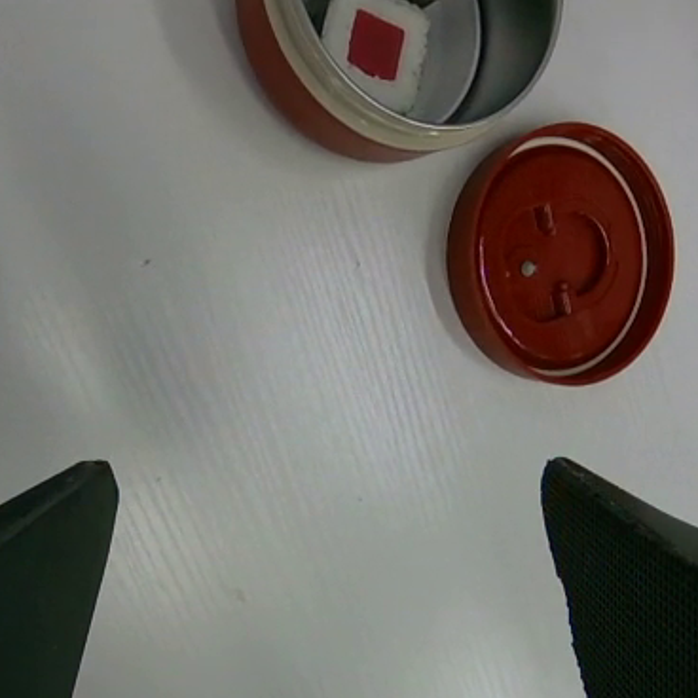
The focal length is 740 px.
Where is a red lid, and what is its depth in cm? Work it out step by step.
Pixel: (562, 232)
Endpoints: (560, 126), (560, 382)
Apparent size = 382 − 126 = 256 px
Real size ≈ 11.5 cm
Distance from the camera = focal length × real size ÷ apparent size = 740 × 11.5 ÷ 256 = 33.2 cm
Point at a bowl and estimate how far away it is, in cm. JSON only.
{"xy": [494, 23], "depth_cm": 30.3}
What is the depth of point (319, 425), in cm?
30.5
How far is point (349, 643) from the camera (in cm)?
31.7
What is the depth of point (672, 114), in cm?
36.9
